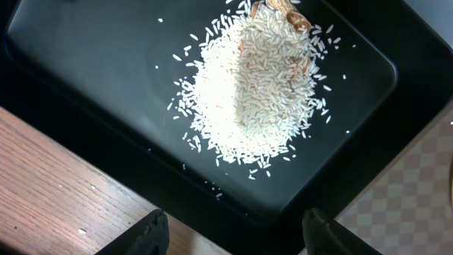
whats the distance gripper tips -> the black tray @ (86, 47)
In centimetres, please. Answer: 17 cm
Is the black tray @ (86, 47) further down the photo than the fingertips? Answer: no
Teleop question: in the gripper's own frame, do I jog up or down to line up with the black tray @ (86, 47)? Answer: up
